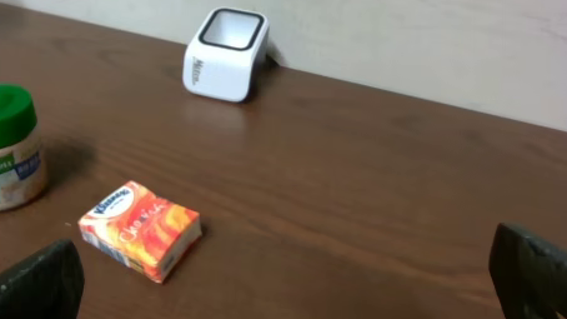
(1) If the image centre were the origin and the x-axis pointed left, would the orange packet near [138, 227]'s x value be negative or positive?
Solution: Positive.
(2) Suppose the image is mirrored so that its top and bottom trade places. Is the orange packet near [138, 227] then on the left or right side?
Solution: Left.
